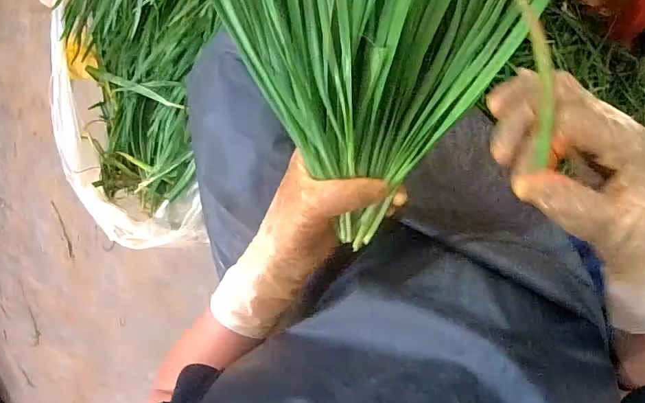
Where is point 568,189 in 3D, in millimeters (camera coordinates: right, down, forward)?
(108, -3, 164)

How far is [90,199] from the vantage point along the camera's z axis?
0.529 metres

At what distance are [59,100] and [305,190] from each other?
16.73 inches

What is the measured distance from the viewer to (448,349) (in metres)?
0.270

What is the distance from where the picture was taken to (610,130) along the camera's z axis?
162mm

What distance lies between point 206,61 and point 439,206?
27.7 centimetres

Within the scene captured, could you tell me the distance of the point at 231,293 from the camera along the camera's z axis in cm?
35.4

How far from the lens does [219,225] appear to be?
441 mm

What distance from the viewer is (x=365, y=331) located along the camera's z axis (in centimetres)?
30.9

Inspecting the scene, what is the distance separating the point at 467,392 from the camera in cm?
23.4

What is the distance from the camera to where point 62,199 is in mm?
1088

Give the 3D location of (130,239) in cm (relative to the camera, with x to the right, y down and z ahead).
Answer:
(-25.6, 5.4, 52.0)

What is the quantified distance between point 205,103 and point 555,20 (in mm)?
562

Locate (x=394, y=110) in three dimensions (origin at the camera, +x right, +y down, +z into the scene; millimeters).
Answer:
(50, -63, 287)

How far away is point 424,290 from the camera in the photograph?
349mm

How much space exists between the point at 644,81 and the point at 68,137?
1024mm
